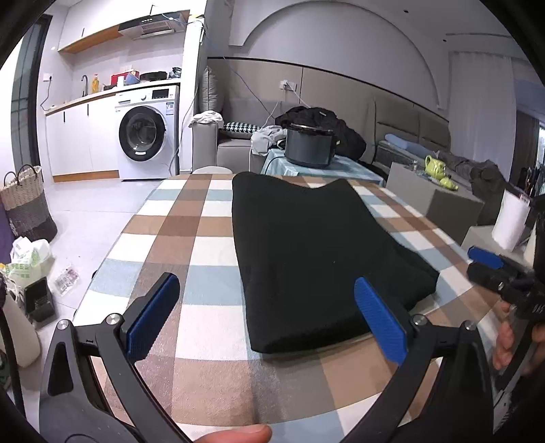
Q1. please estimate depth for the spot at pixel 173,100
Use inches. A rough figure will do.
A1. Close to 66 in.

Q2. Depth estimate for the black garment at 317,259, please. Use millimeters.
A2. Estimated at 269 mm.

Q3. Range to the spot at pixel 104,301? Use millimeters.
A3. Approximately 178 mm.

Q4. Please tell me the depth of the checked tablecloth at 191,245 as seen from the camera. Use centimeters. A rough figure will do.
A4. 30 cm from the camera.

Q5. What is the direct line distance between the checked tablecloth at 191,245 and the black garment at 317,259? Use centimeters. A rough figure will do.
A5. roughly 18 cm

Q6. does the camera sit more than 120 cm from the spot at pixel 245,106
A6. yes

